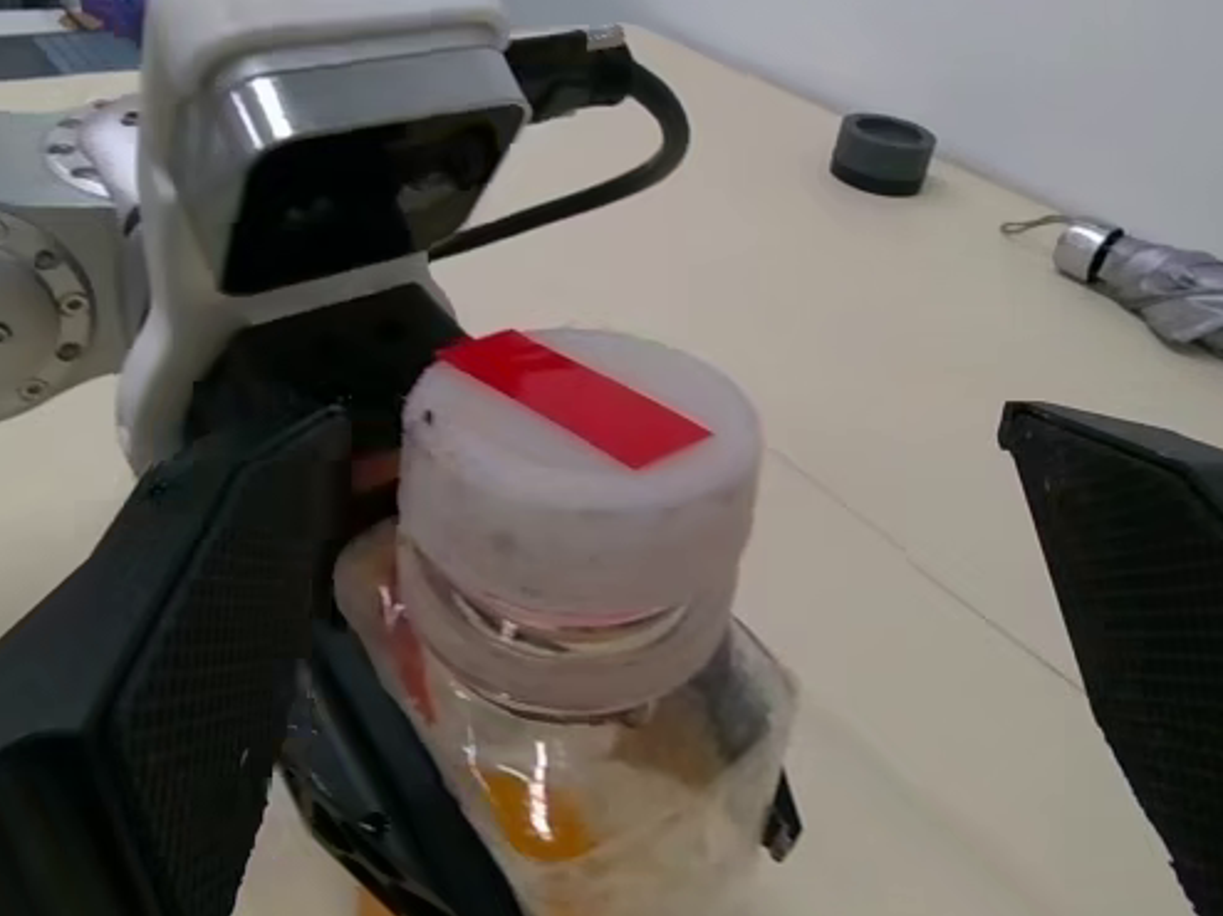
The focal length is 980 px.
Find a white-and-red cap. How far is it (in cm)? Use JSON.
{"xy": [578, 432], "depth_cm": 10.6}
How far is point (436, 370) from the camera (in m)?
0.12
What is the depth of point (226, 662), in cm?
7.1
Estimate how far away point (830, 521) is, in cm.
36.7
